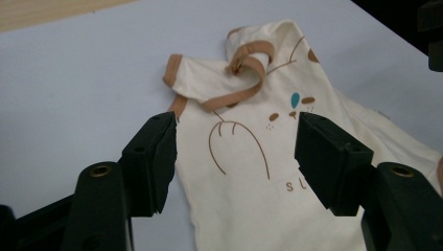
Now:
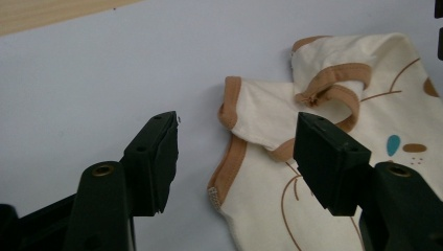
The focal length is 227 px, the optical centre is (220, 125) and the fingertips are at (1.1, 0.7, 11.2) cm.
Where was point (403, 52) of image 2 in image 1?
[295, 33]
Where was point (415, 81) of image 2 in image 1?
[303, 52]
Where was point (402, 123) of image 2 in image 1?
[299, 84]
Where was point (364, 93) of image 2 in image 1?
[272, 64]
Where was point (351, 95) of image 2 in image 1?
[257, 63]
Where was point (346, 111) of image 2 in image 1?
[258, 75]
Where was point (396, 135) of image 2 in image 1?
[296, 92]
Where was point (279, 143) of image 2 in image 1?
[208, 98]
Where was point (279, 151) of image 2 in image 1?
[207, 102]
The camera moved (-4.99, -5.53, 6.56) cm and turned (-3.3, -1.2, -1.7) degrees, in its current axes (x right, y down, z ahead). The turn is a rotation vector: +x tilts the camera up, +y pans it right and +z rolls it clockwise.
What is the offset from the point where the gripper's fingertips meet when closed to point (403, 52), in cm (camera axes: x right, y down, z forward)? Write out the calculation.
Match in image 1: (295, 33)
Lens distortion: small
Corrected for the turn = (295, 33) rotated by (3.3, 1.2, 1.7) degrees = (305, 19)
Disparity in x = 305 − 403 = -98 px
Pixels from centre = 305 − 220 = 85 px
Depth = (focal length × move right − pixels from centre × move ahead) / disparity = (227 × (-4.99) − 85 × 6.56) / (-98) = (-1132.73 − 557.6) / (-98) = -1690.33 / (-98) = 17.2 cm
Right of the camera ≈ 14.1 cm
Down from the camera ≈ -5.5 cm
From the fingertips = (right, down, depth) − fingertips = (14.1, -5.5, 17.2) − (1.1, 0.7, 11.2) = (13.0, -6.2, 6.0) cm
Between the fingers? no
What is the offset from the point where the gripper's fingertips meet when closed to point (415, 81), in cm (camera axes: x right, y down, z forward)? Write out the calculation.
Match in image 1: (303, 52)
Lens distortion: small
Corrected for the turn = (303, 52) rotated by (3.3, 1.2, 1.7) degrees = (313, 39)
Disparity in x = 313 − 415 = -102 px
Pixels from centre = 313 − 220 = 93 px
Depth = (focal length × move right − pixels from centre × move ahead) / disparity = (227 × (-4.99) − 93 × 6.56) / (-102) = (-1132.73 − 610.08) / (-102) = -1742.81 / (-102) = 17.1 cm
Right of the camera ≈ 14.9 cm
Down from the camera ≈ -3.4 cm
From the fingertips = (right, down, depth) − fingertips = (14.9, -3.4, 17.1) − (1.1, 0.7, 11.2) = (13.8, -4.1, 5.9) cm
Between the fingers? no
